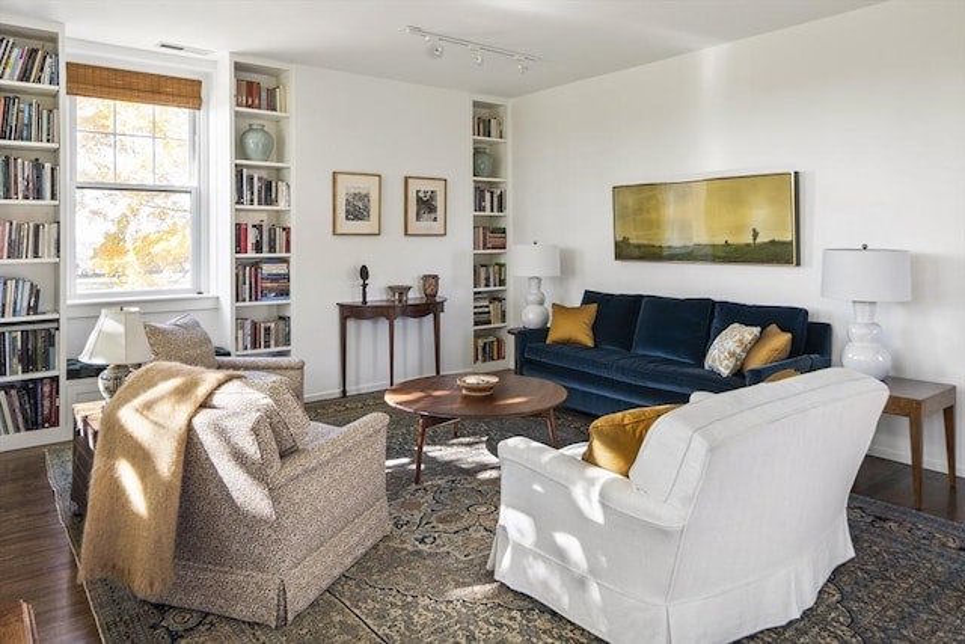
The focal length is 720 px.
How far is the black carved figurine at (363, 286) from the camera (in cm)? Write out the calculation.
Edges: (363, 264), (365, 304)
Physical size ≈ 32.2 cm
Size in the image = √((365 − 363)² + (304 − 264)²) = 40 px
Depth = focal length × physical size / size in the image = 720 × 32.2 / 40 = 579.6 cm
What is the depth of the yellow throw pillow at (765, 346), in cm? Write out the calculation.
Edges: (776, 325), (744, 372)
Physical size ≈ 32.9 cm
Size in the image = √((776 − 744)² + (372 − 325)²) = 57 px
Depth = focal length × physical size / size in the image = 720 × 32.9 / 57 = 415.6 cm
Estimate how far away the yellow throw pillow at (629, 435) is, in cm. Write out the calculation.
Edges: (675, 404), (620, 475)
Physical size ≈ 29.0 cm
Size in the image = √((675 − 620)² + (475 − 404)²) = 90 px
Depth = focal length × physical size / size in the image = 720 × 29.0 / 90 = 232.0 cm
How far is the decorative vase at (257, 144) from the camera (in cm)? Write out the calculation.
Edges: (257, 123), (257, 161)
Physical size ≈ 28.2 cm
Size in the image = 161 − 123 = 38 px
Depth = focal length × physical size / size in the image = 720 × 28.2 / 38 = 534.3 cm
